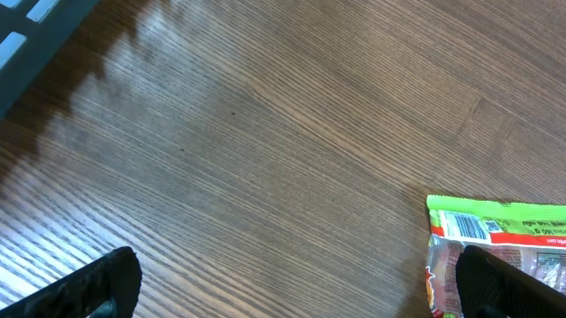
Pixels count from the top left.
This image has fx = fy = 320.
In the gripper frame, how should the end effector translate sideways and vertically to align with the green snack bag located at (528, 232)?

Move the gripper 19.0cm right and 10.4cm down.

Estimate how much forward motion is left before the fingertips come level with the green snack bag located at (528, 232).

13.7cm in the pointing direction.

